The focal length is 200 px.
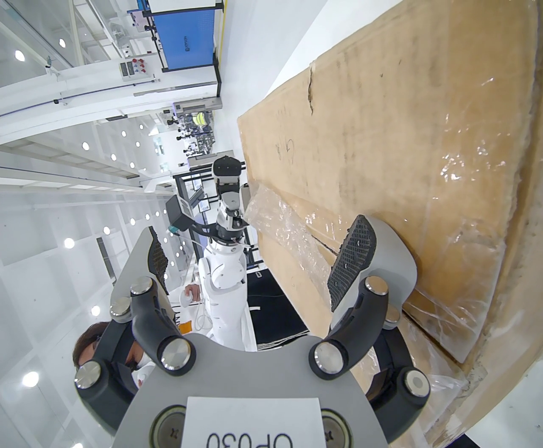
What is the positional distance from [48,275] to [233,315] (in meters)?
4.875

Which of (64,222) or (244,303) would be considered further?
(64,222)

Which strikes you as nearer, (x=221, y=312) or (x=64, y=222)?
(x=221, y=312)

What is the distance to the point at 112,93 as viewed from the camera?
3456mm

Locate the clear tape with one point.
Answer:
(462, 170)

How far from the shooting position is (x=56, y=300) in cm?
353.7

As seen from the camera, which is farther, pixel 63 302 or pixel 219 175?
pixel 63 302

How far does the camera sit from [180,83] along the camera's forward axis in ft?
12.568

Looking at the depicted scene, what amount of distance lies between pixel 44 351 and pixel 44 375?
1.194 feet

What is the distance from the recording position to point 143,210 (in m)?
6.225

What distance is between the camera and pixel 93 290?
4.384 m

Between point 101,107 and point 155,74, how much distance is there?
3.688ft

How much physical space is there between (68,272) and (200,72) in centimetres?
474.6

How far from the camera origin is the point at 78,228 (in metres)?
4.358

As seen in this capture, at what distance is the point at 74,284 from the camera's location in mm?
3987

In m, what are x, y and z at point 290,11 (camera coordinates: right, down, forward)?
(0.233, -1.498, 1.403)

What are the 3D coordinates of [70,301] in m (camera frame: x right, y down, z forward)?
(-3.683, 1.697, 3.819)

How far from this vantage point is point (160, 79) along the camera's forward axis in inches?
145.33
